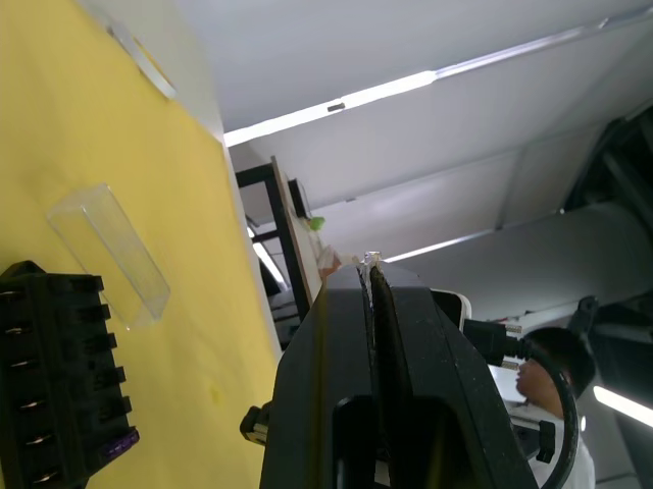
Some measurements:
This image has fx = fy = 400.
Range to the purple fuse at [119, 444]?
It's about 0.171 metres away.
Hey, which is nearer the camera, the point at [194, 377] or the point at [95, 471]?
The closer one is the point at [95, 471].
Which has the larger depth value, the point at [171, 111] or the point at [39, 389]?
The point at [171, 111], by depth.
I'd like to know how much farther the point at [62, 216] is than the point at [80, 370] from where the camera is.
About 0.048 metres.
The point at [202, 371] — depth?
0.339 metres from the camera.
Can you estimate how far the point at [39, 389] is from the purple fuse at [119, 444]?
Somewhere around 0.042 metres.
I want to know how far the point at [62, 216] is from the point at [80, 370].
Just about 0.093 metres.
